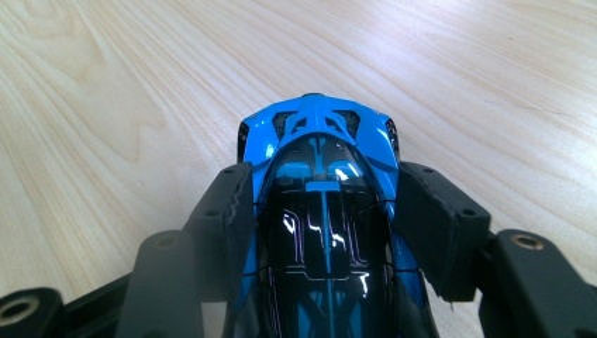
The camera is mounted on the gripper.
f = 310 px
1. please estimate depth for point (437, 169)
Approximately 14.3 centimeters.
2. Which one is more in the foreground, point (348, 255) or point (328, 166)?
The closer one is point (348, 255).
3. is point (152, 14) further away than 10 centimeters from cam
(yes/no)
Yes.
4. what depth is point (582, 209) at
12.9 centimeters from the camera.
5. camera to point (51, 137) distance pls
16.4 centimeters, roughly.
